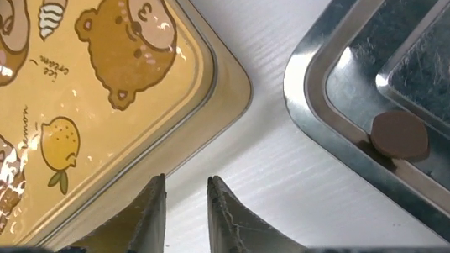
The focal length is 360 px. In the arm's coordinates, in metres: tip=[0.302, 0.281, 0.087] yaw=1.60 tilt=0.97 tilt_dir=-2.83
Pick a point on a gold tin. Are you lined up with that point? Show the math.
Gold tin: pixel (81, 89)
Spot straight below the gripper: (236, 172)
Gap right in the image: about -0.065 m
Gap up in the image: about 0.045 m
Image right, in the arm's axes = (cos(yaw), sin(yaw)) = (cos(1.60), sin(1.60)) = (-0.029, 1.000)
Image up, in the arm's axes = (-sin(yaw), cos(yaw)) = (-1.000, -0.029)
Move = gap right * image right + gap up * image up = -0.065 * (-0.029, 1.000) + 0.045 * (-1.000, -0.029) = (-0.043, -0.066) m
Goal = tip + move = (0.302, 0.281) + (-0.043, -0.066) = (0.259, 0.215) m
Length of the move = sqrt((-0.043)^2 + (-0.066)^2) = 0.079 m
Lined up (within 0.02 m)? 0.079 >= 0.02, so no
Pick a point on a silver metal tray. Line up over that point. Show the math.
Silver metal tray: pixel (425, 45)
Spot straight below the gripper: (236, 172)
Gap right in the image: about 0.099 m
Gap up in the image: about 0.064 m
Image right, in the arm's axes = (cos(yaw), sin(yaw)) = (cos(1.60), sin(1.60)) = (-0.029, 1.000)
Image up, in the arm's axes = (-sin(yaw), cos(yaw)) = (-1.000, -0.029)
Move = gap right * image right + gap up * image up = 0.099 * (-0.029, 1.000) + 0.064 * (-1.000, -0.029) = (-0.067, 0.097) m
Goal = tip + move = (0.302, 0.281) + (-0.067, 0.097) = (0.235, 0.378) m
Length of the move = sqrt((-0.067)^2 + 0.097^2) = 0.118 m
Lined up before the move (within 0.02 m)? 0.118 >= 0.02, so no
